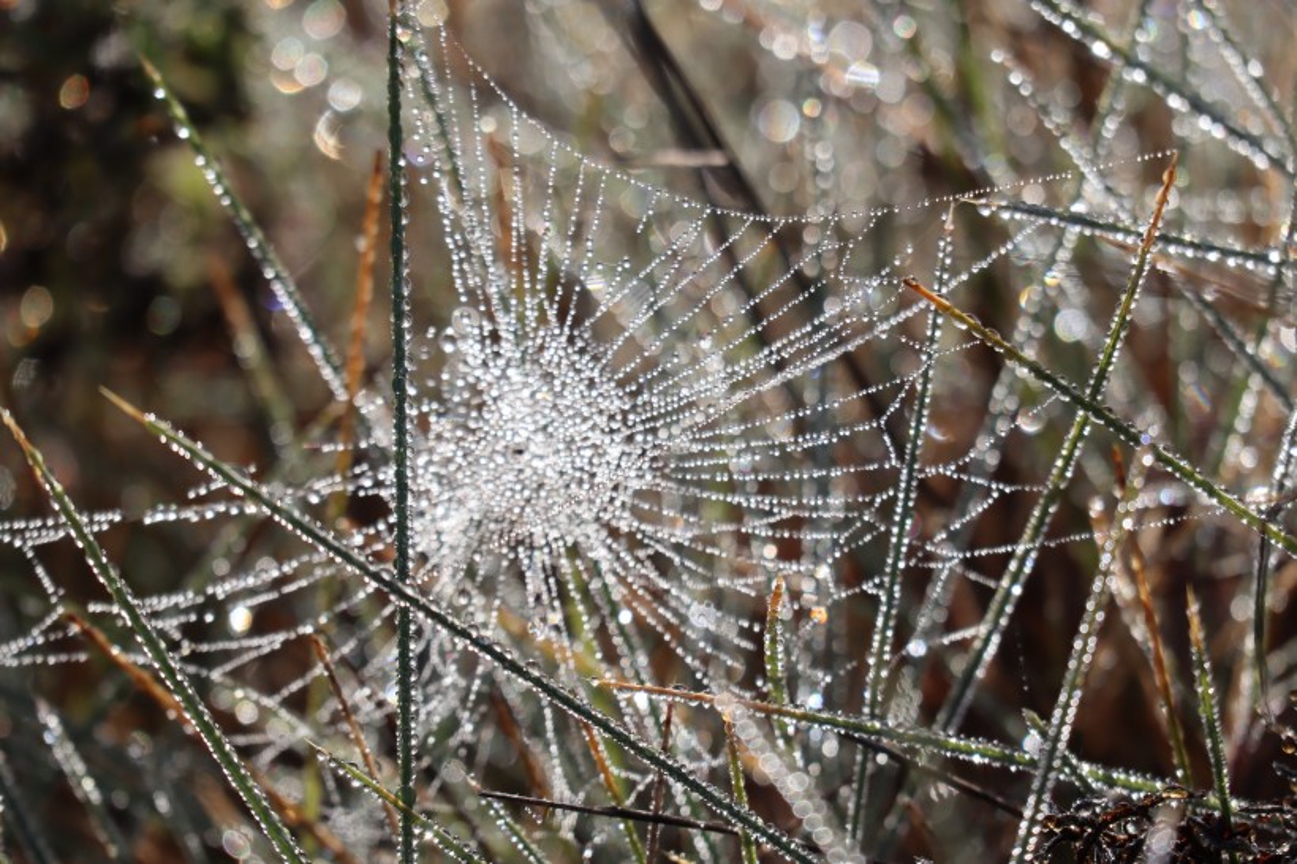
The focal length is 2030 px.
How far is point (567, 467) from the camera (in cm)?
29.7
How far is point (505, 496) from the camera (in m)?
0.29
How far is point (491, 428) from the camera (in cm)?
29.9
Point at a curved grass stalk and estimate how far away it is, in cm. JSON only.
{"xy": [1054, 480], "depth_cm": 22.4}
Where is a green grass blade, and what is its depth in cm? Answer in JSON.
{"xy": [899, 549], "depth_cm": 22.1}
